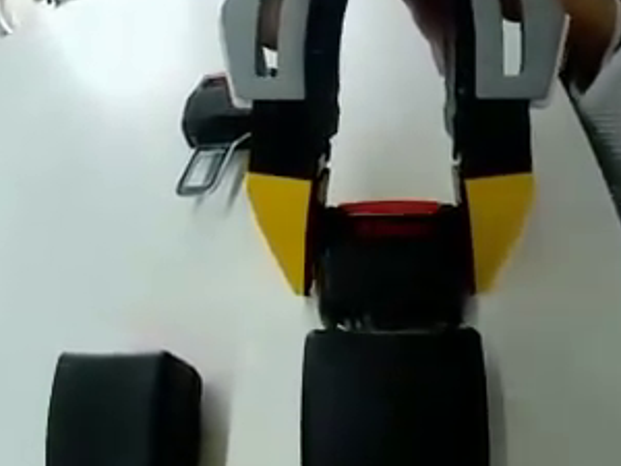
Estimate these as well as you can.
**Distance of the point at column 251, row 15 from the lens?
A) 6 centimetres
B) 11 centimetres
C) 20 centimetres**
B

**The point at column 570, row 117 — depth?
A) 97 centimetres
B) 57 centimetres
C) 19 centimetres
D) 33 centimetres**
C

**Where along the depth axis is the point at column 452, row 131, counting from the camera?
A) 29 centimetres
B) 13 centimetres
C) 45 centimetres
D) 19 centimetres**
B

